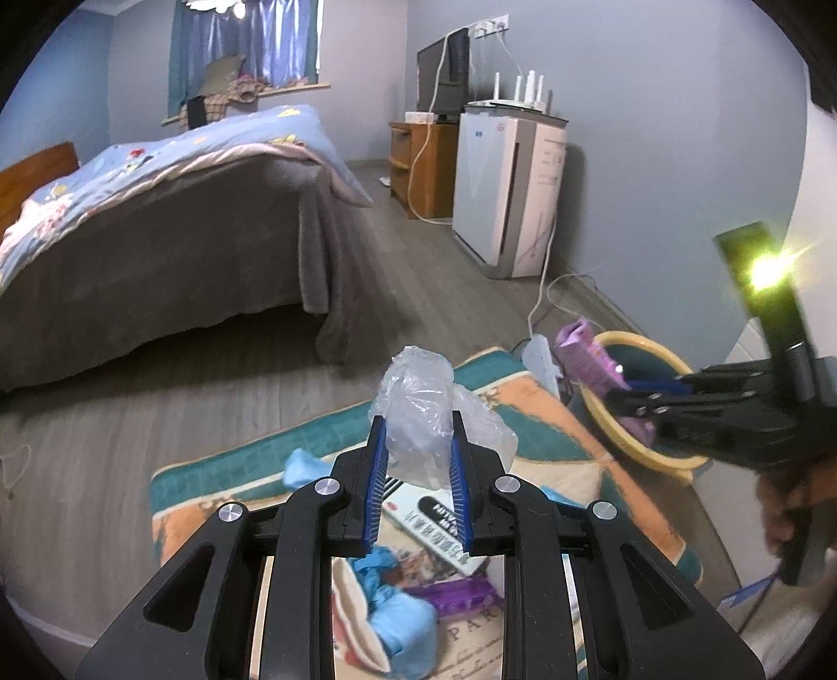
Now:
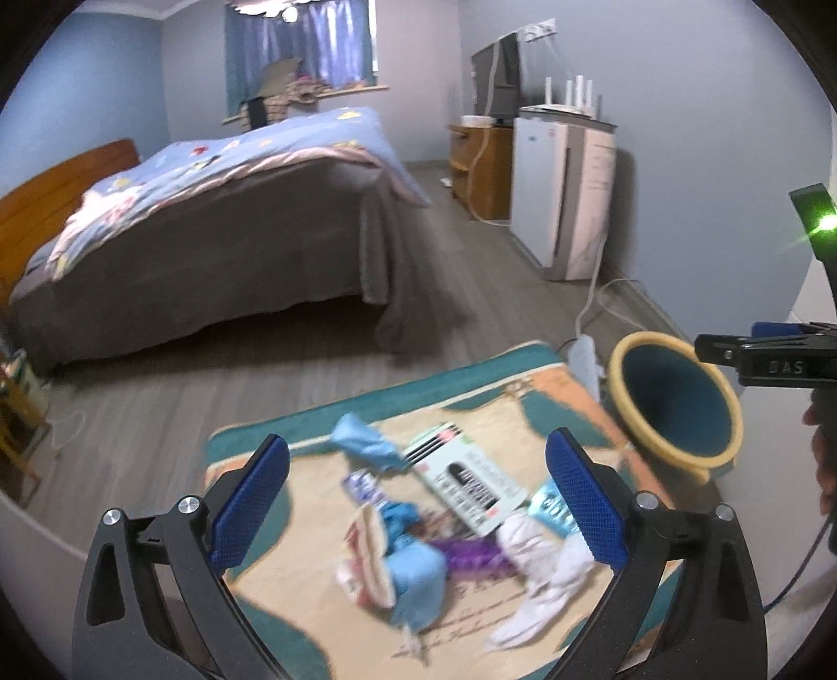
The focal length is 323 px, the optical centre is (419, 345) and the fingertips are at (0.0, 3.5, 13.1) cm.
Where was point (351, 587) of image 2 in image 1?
[335, 647]
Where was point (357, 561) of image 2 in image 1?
[337, 623]
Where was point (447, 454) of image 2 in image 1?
[416, 488]
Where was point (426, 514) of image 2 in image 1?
[401, 556]
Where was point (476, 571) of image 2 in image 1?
[467, 611]
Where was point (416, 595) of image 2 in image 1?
[409, 652]
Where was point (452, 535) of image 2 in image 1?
[433, 575]
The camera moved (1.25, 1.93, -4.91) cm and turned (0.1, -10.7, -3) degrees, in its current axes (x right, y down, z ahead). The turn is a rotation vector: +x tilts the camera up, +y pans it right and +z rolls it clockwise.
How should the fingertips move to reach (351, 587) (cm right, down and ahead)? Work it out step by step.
In image 1: (335, 647)
Lens distortion: too large to triangulate
Depth ≈ 22.8 cm
Right of the camera ≈ -6.2 cm
Down from the camera ≈ 22.0 cm
From the fingertips = (right, down, depth) − fingertips = (-6.2, 22.0, 22.8) − (0.0, 3.5, 13.1) = (-6.2, 18.5, 9.7) cm
Between the fingers? no
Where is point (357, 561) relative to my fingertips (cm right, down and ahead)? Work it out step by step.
In image 1: (337, 623)
Lens distortion: too large to triangulate
Depth ≈ 21.8 cm
Right of the camera ≈ -5.1 cm
Down from the camera ≈ 17.7 cm
From the fingertips = (right, down, depth) − fingertips = (-5.1, 17.7, 21.8) − (0.0, 3.5, 13.1) = (-5.1, 14.2, 8.7) cm
Between the fingers? no
